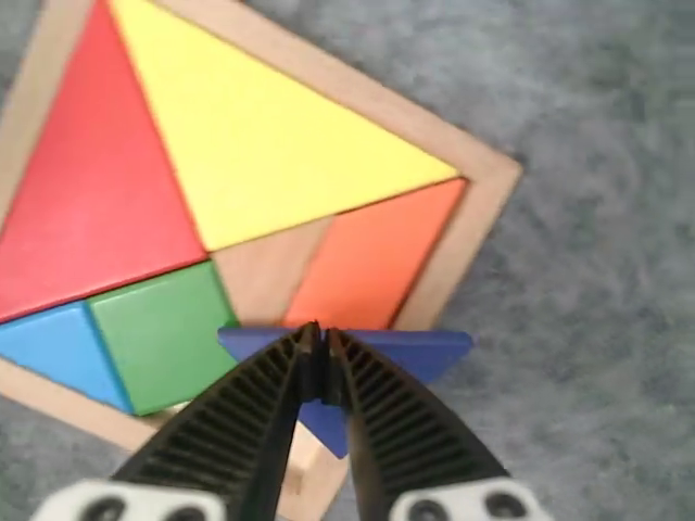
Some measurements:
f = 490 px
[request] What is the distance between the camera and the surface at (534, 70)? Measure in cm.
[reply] It's about 13.3 centimetres away.
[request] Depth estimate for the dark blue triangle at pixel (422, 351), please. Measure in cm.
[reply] Its depth is about 12.3 centimetres.
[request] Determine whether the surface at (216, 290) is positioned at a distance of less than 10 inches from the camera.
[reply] yes
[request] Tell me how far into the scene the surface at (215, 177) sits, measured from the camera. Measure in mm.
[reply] Estimated at 127 millimetres.
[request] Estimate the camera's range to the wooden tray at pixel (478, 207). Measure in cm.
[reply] 13.0 centimetres or so.
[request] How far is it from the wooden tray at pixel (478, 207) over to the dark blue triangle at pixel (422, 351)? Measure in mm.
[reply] I get 40 millimetres.
